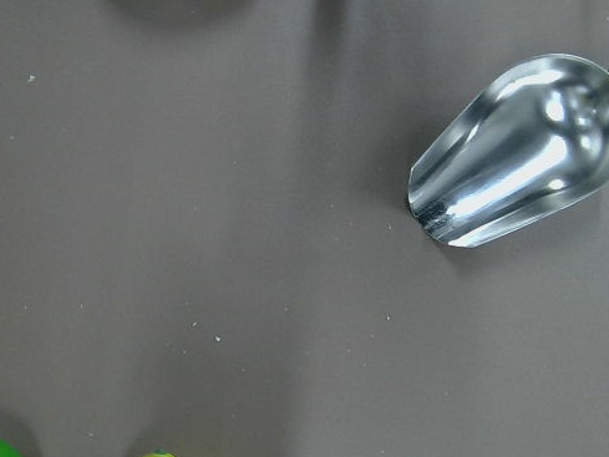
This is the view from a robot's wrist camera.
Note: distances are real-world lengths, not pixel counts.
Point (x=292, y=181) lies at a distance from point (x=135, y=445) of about 21.2 cm.
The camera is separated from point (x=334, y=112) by 42.3 cm.
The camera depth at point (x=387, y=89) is 42.4 cm.
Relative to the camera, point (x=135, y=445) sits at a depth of 39.0 cm.
